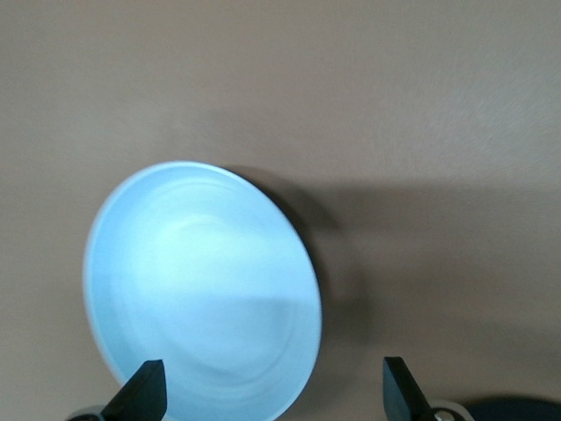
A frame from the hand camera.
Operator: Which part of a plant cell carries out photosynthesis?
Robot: The chloroplast
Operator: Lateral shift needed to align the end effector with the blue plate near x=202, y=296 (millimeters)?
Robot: Left by 64 mm.
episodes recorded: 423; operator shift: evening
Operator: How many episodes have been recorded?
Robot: 423 episodes
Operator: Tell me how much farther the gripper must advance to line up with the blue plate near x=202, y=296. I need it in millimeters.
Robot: 127 mm.
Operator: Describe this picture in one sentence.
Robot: A round, light blue dish sits on a plain brownish surface and casts a shadow to the right, with dark gripper fingers visible at the bottom edge.
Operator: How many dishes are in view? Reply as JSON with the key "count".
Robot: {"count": 1}
